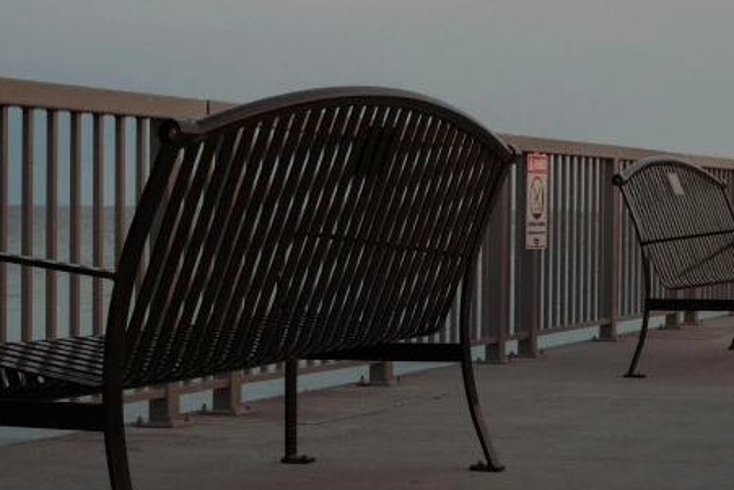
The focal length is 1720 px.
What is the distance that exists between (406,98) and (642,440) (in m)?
1.75

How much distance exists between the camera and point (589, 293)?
899cm

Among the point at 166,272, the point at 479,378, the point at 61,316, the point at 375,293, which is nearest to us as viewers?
the point at 166,272

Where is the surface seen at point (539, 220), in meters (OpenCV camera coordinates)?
(0.81, -0.11, 8.04)

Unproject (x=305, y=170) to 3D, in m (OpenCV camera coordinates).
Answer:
(-0.12, -0.15, 3.45)

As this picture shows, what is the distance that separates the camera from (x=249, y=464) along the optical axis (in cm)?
452

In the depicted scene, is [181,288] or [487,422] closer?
[181,288]

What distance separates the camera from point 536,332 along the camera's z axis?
8105 millimetres

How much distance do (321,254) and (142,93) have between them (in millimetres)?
1540

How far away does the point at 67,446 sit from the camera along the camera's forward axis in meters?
4.90

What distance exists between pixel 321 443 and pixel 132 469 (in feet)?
2.33

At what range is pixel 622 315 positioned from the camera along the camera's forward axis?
9635mm

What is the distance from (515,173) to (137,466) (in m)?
3.82

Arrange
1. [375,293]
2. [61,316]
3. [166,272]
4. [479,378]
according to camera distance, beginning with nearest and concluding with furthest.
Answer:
[166,272] < [375,293] < [479,378] < [61,316]

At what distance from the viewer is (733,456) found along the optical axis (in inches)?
183

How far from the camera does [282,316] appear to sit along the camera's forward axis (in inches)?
142

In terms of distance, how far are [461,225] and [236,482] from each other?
0.84 meters

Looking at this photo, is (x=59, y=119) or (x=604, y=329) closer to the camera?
(x=59, y=119)

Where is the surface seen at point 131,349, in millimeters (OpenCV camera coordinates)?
(-428, 189, 3124)

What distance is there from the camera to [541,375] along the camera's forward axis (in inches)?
278

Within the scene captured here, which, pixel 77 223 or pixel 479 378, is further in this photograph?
pixel 479 378

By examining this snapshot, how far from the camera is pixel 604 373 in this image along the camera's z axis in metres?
7.13

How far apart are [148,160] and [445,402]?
1416mm
